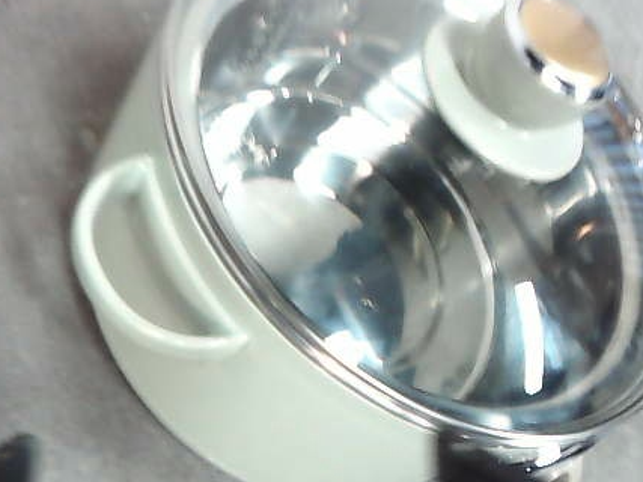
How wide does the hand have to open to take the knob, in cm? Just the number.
5.4
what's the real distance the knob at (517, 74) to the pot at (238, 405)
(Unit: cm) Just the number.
14.1
